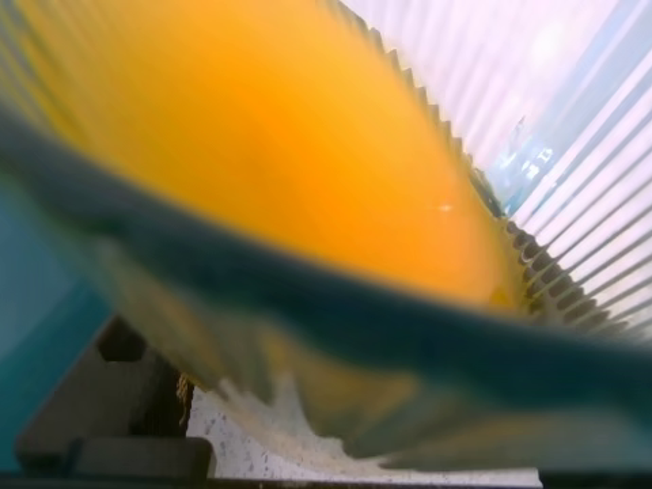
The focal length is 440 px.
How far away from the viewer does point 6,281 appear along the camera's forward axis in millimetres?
175

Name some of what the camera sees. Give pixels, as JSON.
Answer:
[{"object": "liquid", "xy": [275, 136]}]

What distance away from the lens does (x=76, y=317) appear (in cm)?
18.6

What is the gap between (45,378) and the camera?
170 millimetres

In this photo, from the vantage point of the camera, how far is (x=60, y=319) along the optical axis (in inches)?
7.18

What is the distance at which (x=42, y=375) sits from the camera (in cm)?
17.0

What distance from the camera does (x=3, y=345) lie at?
167 millimetres
